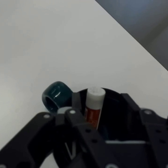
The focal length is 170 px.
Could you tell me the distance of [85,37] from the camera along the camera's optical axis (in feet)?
1.067

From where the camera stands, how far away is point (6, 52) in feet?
0.903

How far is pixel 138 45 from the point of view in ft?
1.148

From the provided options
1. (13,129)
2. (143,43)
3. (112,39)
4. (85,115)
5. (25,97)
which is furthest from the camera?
(143,43)

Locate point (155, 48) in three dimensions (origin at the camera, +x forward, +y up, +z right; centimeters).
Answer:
(118.5, 23.8, 47.0)

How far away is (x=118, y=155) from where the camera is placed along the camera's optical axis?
0.285ft

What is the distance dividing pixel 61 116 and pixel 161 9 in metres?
1.080

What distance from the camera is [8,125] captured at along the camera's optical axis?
0.239m

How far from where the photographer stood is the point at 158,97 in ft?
1.056

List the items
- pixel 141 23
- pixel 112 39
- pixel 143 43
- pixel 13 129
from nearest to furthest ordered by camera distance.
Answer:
pixel 13 129, pixel 112 39, pixel 141 23, pixel 143 43

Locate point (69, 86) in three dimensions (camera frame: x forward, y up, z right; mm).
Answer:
(284, -5, -25)

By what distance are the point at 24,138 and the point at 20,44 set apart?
0.757 ft

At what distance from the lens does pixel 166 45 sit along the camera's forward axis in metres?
1.121

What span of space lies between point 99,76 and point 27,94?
4.97 inches

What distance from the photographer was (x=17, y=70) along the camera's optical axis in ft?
0.886

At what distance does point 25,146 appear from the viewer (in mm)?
88

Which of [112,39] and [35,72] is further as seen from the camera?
[112,39]

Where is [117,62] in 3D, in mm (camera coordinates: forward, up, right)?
(324, 40, 61)

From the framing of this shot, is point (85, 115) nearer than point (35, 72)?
Yes

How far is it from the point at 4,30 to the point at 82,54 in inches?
5.59

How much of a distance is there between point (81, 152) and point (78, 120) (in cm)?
2.8

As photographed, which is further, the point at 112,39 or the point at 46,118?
the point at 112,39

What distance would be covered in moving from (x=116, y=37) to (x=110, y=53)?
0.041 meters
